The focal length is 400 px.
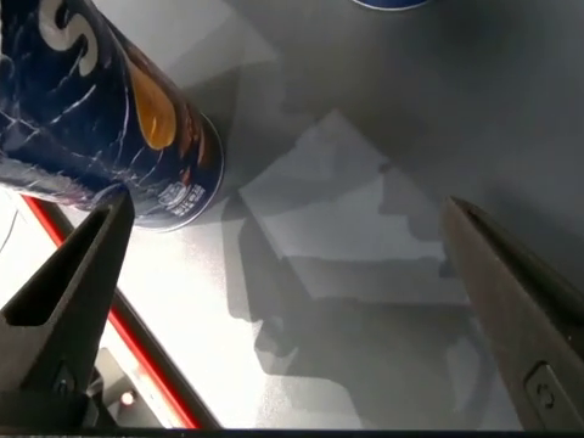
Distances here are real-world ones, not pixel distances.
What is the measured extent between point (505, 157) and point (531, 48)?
5.5 cm

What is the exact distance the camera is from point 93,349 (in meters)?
0.088

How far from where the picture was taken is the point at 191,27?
0.210m

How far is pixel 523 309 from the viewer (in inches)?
3.44

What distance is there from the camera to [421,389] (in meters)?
0.171

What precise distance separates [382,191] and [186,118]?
95 millimetres

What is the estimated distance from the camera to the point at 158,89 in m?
0.121

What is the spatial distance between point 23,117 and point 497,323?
0.114 m

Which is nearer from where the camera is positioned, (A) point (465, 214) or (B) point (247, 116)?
(A) point (465, 214)

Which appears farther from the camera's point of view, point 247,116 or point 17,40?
point 247,116

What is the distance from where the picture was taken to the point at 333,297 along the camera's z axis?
7.10 inches

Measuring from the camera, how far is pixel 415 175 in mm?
189

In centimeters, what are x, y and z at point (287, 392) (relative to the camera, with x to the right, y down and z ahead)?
(-0.2, 7.6, 17.5)

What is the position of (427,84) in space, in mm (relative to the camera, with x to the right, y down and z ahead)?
(65, -65, 196)

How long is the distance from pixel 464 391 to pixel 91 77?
17.7 centimetres

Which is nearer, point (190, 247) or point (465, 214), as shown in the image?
point (465, 214)

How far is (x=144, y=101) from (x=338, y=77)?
117 millimetres

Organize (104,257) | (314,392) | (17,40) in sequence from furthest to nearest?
1. (314,392)
2. (104,257)
3. (17,40)

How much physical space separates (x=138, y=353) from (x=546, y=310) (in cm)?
16.0

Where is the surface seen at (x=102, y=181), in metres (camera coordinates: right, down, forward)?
(-0.056, -0.011, 0.113)

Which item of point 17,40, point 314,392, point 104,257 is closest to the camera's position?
point 17,40

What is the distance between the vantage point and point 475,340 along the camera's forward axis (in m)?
0.174

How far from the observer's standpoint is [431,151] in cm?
19.1
